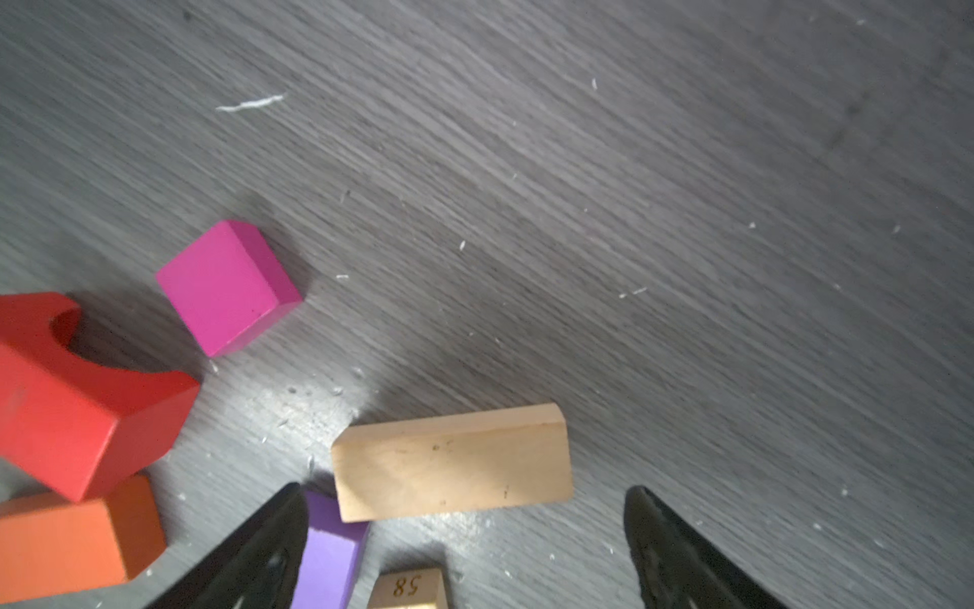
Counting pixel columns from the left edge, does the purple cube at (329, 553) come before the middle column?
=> yes
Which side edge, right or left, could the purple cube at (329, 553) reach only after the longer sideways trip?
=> right
